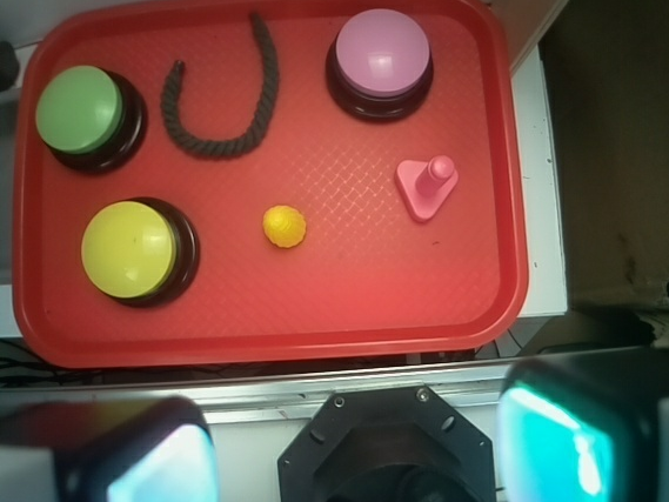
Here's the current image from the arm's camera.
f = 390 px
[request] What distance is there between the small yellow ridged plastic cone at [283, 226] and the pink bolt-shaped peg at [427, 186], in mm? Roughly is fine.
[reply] 108 millimeters
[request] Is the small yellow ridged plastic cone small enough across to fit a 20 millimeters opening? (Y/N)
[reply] N
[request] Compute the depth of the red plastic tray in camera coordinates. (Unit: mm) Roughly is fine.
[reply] 298 millimeters
